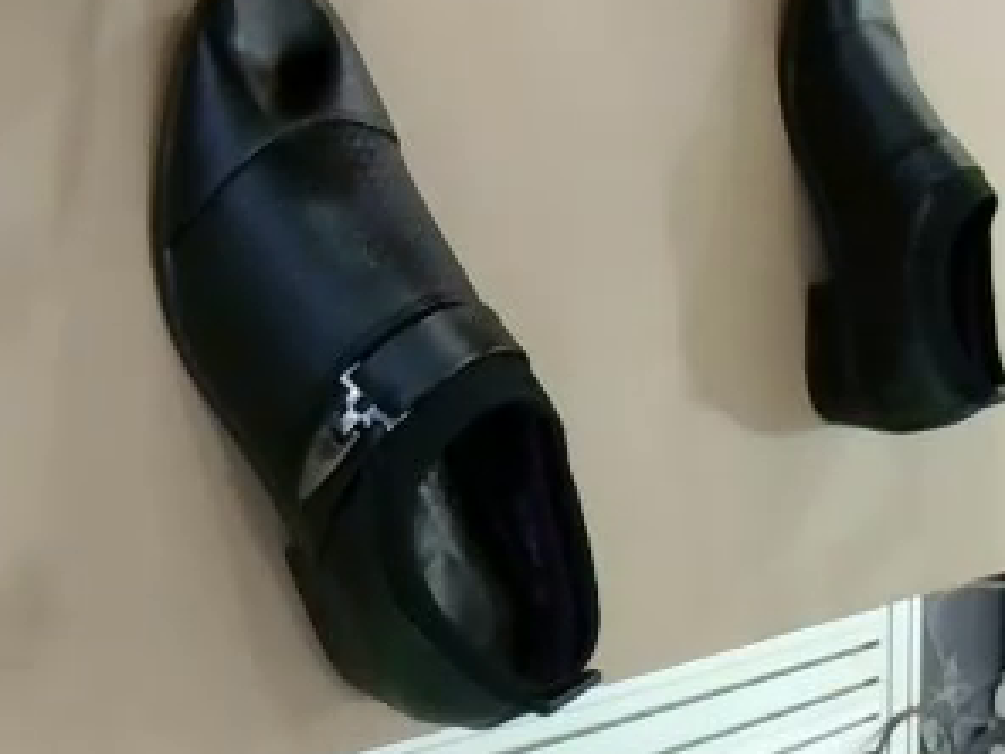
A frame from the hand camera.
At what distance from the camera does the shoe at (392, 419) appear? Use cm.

Around 36.7 cm

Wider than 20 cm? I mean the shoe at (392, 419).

No

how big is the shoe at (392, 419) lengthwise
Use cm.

Around 26.2 cm

